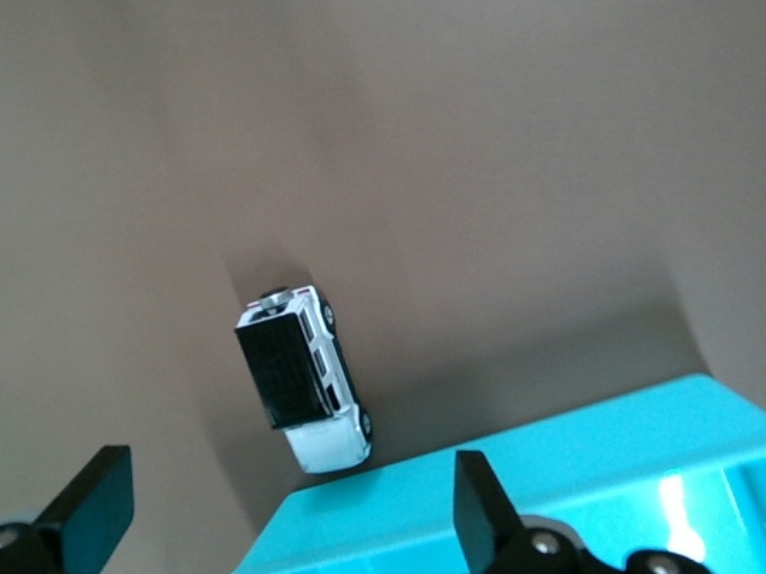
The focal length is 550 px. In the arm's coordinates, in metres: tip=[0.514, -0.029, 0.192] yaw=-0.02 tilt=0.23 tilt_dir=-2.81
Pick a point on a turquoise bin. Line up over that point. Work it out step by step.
Turquoise bin: pixel (674, 465)
Spot straight below the gripper: (378, 296)
Error right in the image: about 0.147 m
Error up in the image: about -0.053 m
Image right, in the arm's axes = (cos(yaw), sin(yaw)) = (cos(-0.02), sin(-0.02)) = (1.000, -0.020)
Image up, in the arm's axes = (-sin(yaw), cos(yaw)) = (0.020, 1.000)
Move = error right * image right + error up * image up = 0.147 * (1.000, -0.020) + (-0.053) * (0.020, 1.000) = (0.146, -0.056) m
Target = tip + move = (0.514, -0.029) + (0.146, -0.056) = (0.660, -0.085) m
Length of the move = sqrt(0.146^2 + (-0.056)^2) = 0.156 m
Lined up to begin with (within 0.02 m)? 0.156 >= 0.02, so no
